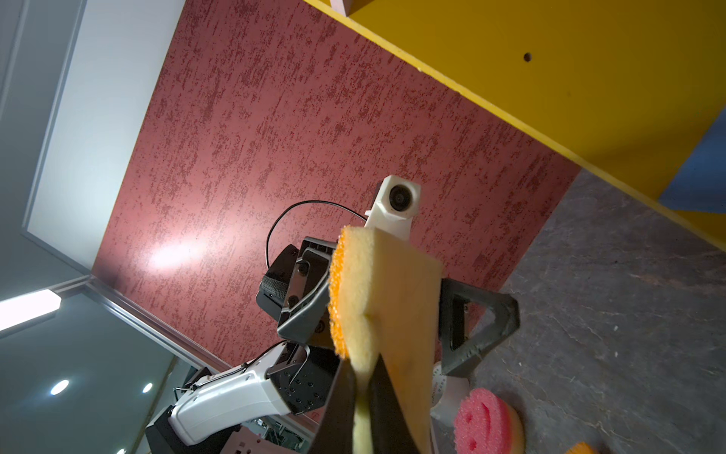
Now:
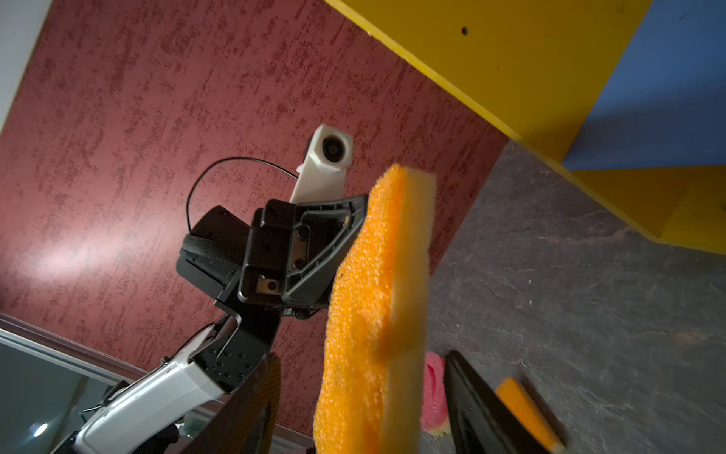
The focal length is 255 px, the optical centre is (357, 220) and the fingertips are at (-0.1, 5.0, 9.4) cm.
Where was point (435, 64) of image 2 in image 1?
[489, 96]
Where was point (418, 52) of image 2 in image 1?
[472, 85]
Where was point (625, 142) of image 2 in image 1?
out of view
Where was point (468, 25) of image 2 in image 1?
[532, 51]
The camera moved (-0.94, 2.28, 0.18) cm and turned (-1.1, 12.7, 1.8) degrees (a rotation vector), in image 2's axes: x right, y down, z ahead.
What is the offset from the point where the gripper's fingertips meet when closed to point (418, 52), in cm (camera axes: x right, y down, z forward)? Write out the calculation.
Same point in image 1: (472, 85)
Lens distortion: small, but non-square pixels can throw off triangulation
Estimated depth ≈ 19.6 cm
Right of the camera ≈ 4.7 cm
Down from the camera ≈ -12.1 cm
From the fingertips = (right, down, depth) − fingertips = (4.7, -12.1, 19.6) − (-0.1, 5.0, 9.4) = (4.8, -17.1, 10.2) cm
Between the fingers? no
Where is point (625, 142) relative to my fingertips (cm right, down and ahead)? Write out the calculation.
Same point in image 1: out of view, so can't triangulate
Estimated depth ≈ 17.6 cm
Right of the camera ≈ 18.6 cm
Down from the camera ≈ -5.1 cm
From the fingertips = (right, down, depth) − fingertips = (18.6, -5.1, 17.6) − (-0.1, 5.0, 9.4) = (18.7, -10.1, 8.2) cm
Between the fingers? no
